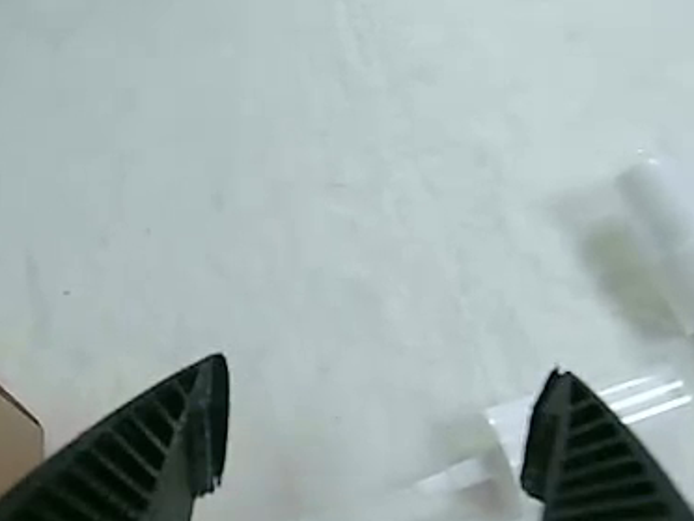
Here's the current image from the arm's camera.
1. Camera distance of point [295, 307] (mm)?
228 millimeters
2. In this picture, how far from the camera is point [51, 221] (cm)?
25.3 centimeters
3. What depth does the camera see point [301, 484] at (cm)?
20.1 centimeters
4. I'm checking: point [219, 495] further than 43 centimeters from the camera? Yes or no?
no
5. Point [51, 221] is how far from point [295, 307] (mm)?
84 millimeters
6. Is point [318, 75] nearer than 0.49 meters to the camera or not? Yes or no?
yes
